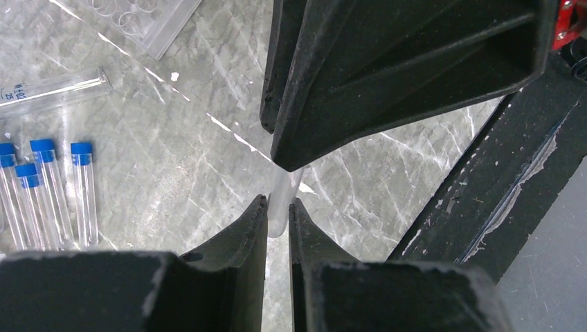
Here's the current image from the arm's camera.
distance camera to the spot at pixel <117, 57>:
0.23 m.
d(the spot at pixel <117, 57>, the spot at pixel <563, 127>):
0.43 m.
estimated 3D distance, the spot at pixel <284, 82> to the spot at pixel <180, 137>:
0.17 m.
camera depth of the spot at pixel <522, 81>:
0.08 m.
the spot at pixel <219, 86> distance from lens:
0.24 m.
